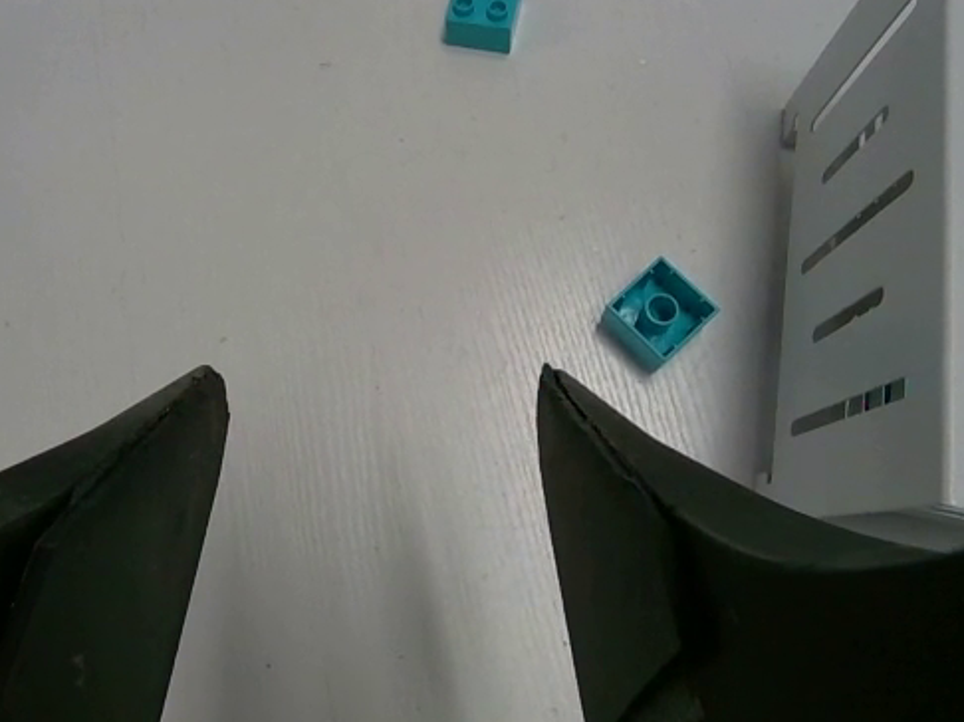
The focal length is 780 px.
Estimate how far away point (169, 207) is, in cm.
36.5
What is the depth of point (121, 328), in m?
0.35
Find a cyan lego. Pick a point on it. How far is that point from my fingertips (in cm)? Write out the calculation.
Where the fingertips would meet: at (380, 387), depth ≈ 14.9 cm
Cyan lego: at (661, 310), depth ≈ 31.8 cm
Forward = object depth − fingertip depth = 31.8 − 14.9 = 16.9 cm
Right of the fingertips ≈ 10.8 cm
Down from the fingertips ≈ -1.3 cm
Straight-line distance = √(forward² + right² + down²) = √(16.9² + 10.8² + (-1.3)²) = 20.1 cm
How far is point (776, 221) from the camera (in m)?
0.34
